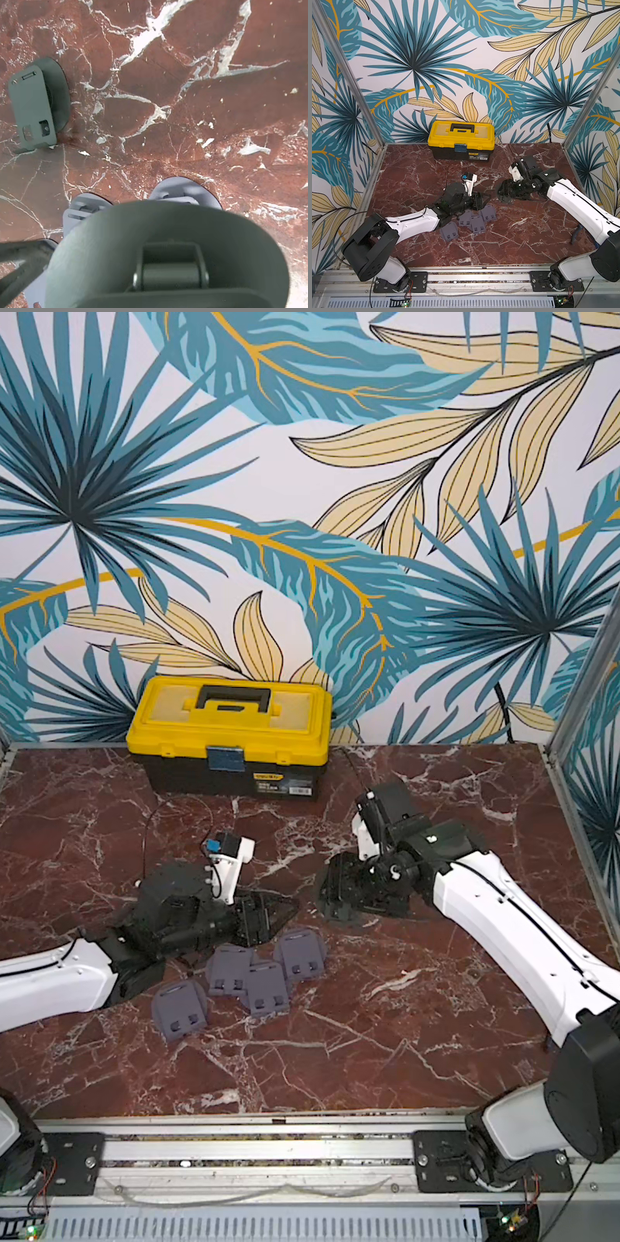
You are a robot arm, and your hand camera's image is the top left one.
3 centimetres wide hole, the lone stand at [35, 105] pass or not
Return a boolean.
False
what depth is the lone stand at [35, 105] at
29.9 centimetres
